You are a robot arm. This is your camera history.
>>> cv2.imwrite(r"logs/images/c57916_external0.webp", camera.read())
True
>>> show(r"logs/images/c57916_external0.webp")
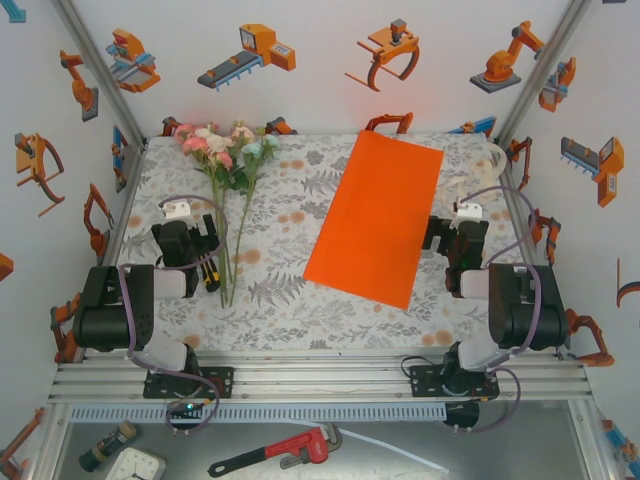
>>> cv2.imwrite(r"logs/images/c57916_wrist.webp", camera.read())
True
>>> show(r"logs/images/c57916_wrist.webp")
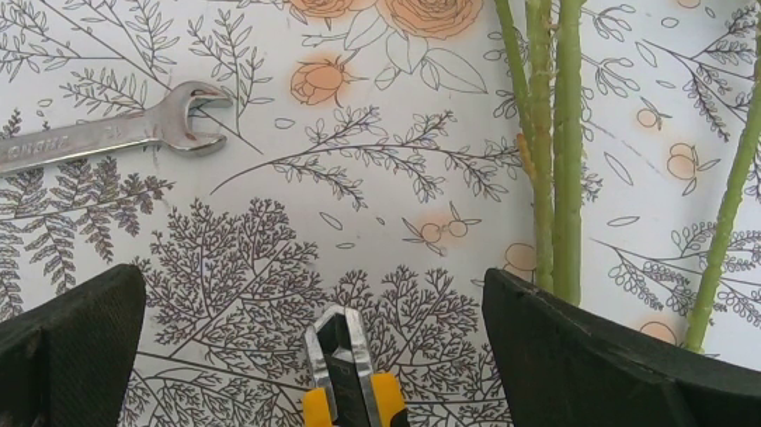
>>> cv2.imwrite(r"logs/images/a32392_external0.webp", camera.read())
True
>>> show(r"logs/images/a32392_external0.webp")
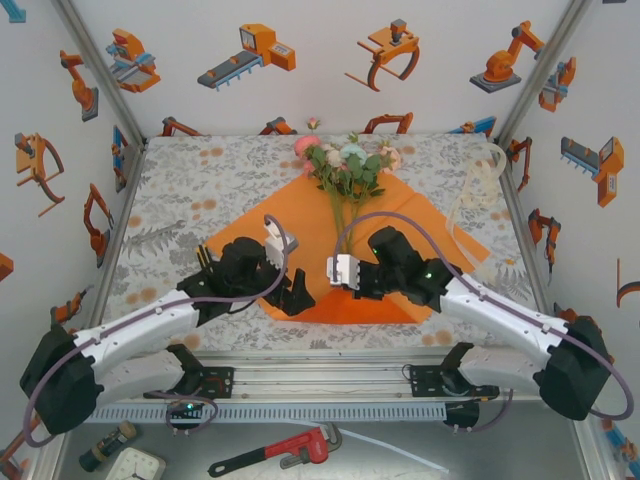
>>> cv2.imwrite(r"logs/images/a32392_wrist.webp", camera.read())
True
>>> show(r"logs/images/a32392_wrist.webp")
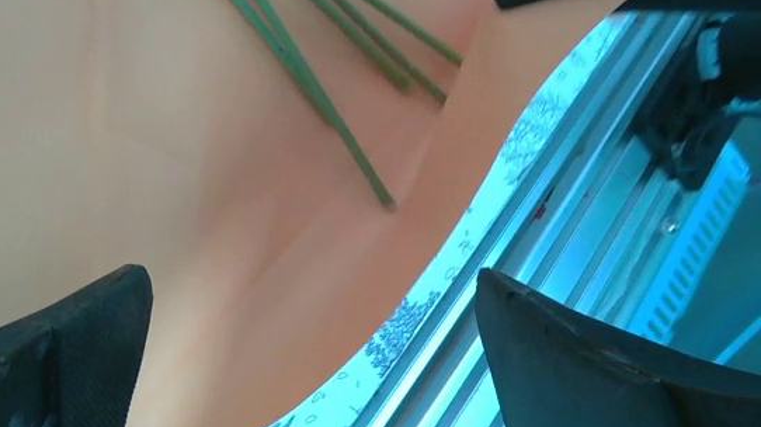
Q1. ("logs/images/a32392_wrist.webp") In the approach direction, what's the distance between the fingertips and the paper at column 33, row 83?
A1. 0.095 m.

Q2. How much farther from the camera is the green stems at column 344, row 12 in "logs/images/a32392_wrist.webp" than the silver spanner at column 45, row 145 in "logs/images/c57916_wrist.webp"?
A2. 0.083 m.

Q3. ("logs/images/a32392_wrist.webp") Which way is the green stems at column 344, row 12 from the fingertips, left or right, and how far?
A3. Right by 0.016 m.

